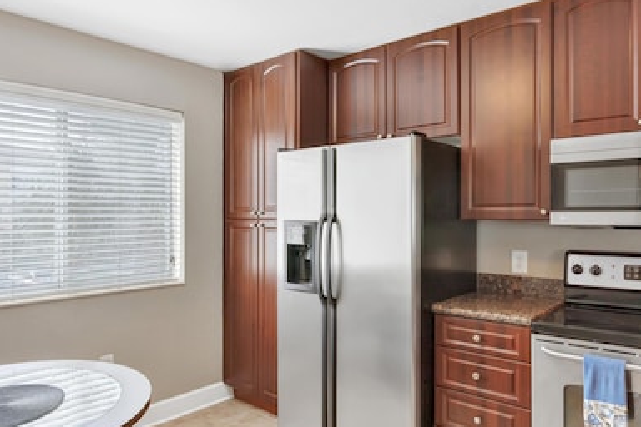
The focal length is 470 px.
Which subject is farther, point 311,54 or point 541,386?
point 311,54

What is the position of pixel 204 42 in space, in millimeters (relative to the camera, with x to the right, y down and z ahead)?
(-734, -1071, 2922)

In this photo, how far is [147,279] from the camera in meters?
3.13

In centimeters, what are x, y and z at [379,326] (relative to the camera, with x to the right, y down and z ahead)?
(30, 58, 247)

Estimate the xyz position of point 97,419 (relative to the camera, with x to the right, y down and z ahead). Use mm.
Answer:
(-668, 614, 1375)

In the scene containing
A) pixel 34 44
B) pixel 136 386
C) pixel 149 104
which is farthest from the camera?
pixel 149 104

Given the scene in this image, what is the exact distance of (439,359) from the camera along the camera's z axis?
2467 millimetres

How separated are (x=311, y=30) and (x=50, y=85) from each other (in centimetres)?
153

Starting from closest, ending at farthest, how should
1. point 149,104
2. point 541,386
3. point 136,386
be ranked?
point 136,386, point 541,386, point 149,104

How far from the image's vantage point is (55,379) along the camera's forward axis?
170cm

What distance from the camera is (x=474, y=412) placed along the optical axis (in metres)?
2.36

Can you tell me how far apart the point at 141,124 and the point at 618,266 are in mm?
2878

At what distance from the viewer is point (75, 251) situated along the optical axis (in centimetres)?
275

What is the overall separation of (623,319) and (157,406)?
271 centimetres

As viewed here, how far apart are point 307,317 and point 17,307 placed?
1.59m

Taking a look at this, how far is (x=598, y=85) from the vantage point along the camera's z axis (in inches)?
90.9

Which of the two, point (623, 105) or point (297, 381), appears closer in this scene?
point (623, 105)

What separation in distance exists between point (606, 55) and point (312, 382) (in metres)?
2.24

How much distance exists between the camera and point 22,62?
2487 millimetres

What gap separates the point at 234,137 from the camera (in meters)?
3.49

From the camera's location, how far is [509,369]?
226 centimetres

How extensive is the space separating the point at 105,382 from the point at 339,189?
1484 millimetres

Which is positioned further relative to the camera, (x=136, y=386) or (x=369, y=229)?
(x=369, y=229)
